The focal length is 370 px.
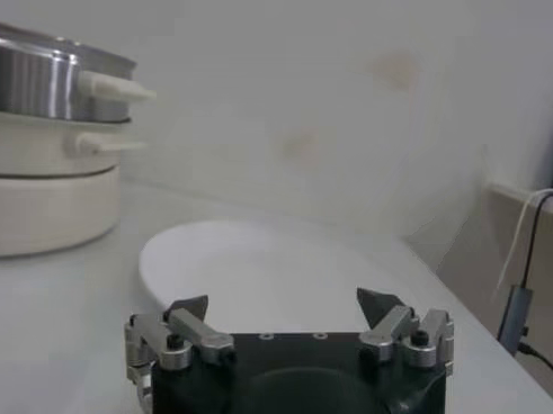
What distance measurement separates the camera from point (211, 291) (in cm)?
39.1

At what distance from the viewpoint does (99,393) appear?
24.1 cm

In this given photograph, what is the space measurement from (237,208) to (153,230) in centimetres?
21.7

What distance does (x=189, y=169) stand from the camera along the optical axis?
74.8cm

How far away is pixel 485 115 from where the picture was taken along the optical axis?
2.418 feet

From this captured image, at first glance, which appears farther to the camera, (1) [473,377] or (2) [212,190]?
(2) [212,190]

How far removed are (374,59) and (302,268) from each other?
44.3 centimetres

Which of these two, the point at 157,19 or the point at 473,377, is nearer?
the point at 473,377

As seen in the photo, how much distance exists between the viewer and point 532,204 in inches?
24.20

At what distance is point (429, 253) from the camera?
0.797 meters

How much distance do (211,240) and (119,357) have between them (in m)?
0.237

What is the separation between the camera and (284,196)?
76.3 cm

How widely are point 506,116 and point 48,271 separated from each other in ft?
2.672

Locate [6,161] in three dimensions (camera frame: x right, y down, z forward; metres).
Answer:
(-0.255, -0.043, 0.341)

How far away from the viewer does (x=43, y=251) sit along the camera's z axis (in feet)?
1.331

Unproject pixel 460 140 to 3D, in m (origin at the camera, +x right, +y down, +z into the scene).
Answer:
(0.364, -0.133, 0.746)

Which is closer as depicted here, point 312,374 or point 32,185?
point 312,374

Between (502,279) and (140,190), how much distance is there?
76.5cm

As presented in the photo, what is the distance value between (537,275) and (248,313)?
71.4 centimetres

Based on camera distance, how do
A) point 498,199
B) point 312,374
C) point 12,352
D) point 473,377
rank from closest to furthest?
point 312,374
point 12,352
point 473,377
point 498,199

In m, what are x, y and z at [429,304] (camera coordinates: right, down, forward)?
(0.204, 0.130, 0.495)

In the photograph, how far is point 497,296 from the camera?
0.816 metres

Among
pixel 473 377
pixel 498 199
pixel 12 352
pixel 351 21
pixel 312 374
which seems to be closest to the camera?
pixel 312 374
